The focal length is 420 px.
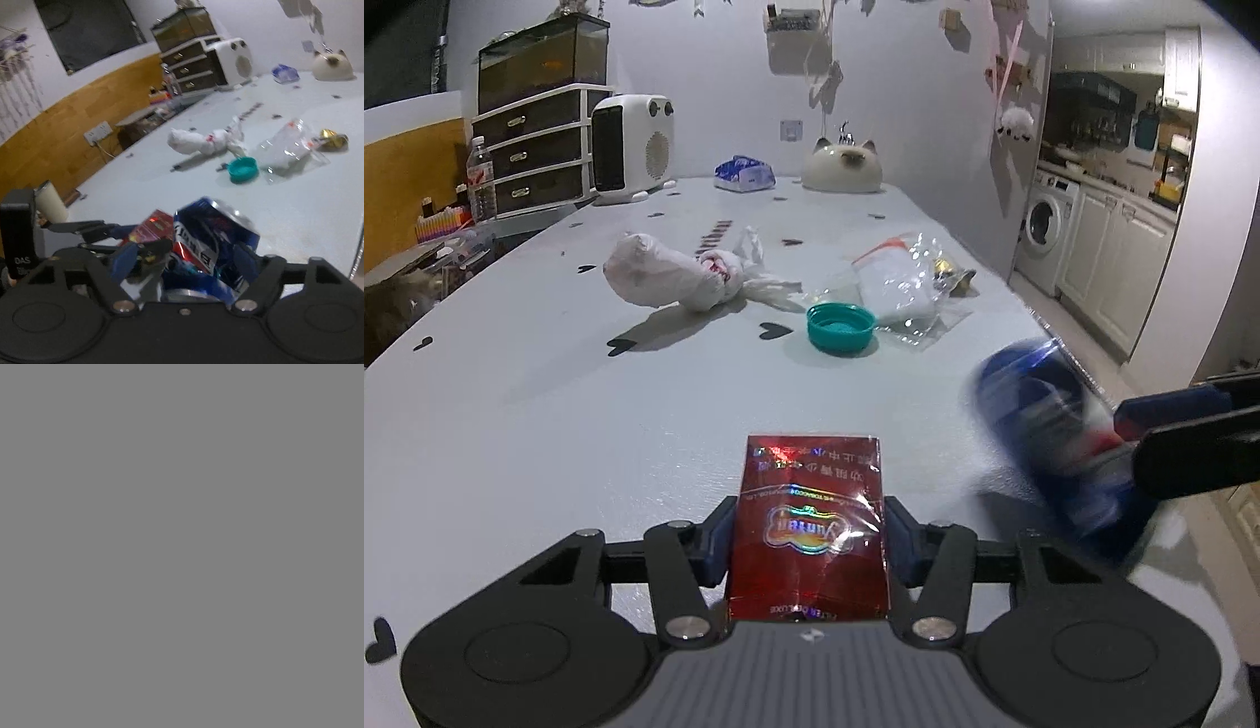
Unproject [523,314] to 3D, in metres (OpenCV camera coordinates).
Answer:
(-0.282, -0.094, 0.333)

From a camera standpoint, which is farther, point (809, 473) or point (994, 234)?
point (994, 234)

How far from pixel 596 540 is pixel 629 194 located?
0.825m

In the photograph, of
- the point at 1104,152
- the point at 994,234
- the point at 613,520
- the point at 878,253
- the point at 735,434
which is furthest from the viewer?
the point at 1104,152

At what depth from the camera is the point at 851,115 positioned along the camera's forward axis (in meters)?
0.857

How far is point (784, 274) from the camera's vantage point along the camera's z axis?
0.407 m

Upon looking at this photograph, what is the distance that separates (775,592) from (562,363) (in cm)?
24.6

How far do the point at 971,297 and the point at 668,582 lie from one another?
40.2 centimetres

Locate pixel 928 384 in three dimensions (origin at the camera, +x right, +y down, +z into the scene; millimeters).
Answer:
(78, -17, 270)

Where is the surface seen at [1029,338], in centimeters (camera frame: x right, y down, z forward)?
(19.7, -6.4, 33.7)

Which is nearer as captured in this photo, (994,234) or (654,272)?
(654,272)

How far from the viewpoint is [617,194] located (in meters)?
0.692

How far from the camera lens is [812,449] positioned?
158 millimetres

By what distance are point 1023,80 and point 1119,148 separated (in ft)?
7.383

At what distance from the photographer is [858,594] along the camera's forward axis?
11.6cm

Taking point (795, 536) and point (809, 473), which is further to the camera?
point (809, 473)

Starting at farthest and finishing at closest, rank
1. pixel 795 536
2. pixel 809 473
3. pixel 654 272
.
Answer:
pixel 654 272
pixel 809 473
pixel 795 536

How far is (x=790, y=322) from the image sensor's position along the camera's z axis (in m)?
0.323

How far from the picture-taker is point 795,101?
0.832 meters

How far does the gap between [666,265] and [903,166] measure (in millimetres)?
917

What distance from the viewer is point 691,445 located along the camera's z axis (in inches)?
8.39

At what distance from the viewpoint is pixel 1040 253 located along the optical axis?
2473mm

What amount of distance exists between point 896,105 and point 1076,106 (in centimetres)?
281.8
